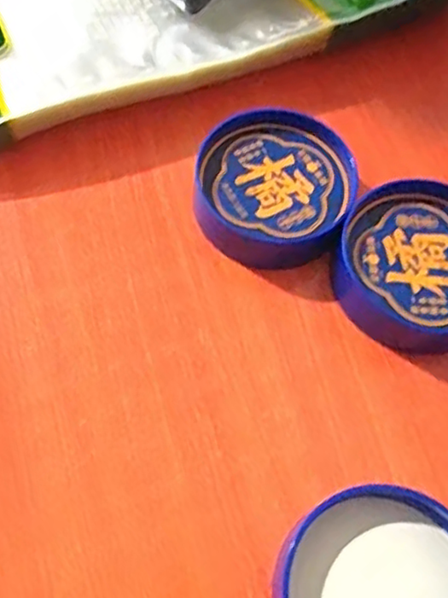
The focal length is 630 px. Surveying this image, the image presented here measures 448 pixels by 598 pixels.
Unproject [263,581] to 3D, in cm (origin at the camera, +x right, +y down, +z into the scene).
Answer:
(1.8, 13.3, 31.5)

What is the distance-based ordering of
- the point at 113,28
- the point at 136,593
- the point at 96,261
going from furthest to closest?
the point at 113,28, the point at 96,261, the point at 136,593

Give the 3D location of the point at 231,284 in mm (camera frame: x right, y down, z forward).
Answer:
(4, -9, 373)

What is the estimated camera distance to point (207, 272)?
0.38 meters

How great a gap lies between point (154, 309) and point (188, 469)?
0.295ft

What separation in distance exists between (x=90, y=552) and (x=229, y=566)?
0.218ft

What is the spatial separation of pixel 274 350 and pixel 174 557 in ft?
0.38

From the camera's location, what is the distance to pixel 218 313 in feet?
1.20

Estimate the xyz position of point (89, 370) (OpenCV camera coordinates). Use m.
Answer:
(-0.074, 0.039, 0.347)

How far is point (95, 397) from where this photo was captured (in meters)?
0.34

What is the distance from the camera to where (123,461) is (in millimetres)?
329

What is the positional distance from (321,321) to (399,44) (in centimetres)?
23.0

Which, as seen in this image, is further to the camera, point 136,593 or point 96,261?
point 96,261

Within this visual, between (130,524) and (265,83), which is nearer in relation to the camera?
(130,524)

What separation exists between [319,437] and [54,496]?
138 millimetres

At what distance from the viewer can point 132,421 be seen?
33.8 centimetres

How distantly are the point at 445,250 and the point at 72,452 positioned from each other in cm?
23.3

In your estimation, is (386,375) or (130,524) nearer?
(130,524)

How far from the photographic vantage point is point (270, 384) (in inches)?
13.76

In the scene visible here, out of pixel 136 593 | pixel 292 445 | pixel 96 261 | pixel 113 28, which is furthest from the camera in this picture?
pixel 113 28

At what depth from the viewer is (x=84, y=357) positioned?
13.78 inches

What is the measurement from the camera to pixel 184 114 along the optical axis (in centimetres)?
41.9

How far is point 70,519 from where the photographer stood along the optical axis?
31.6 cm
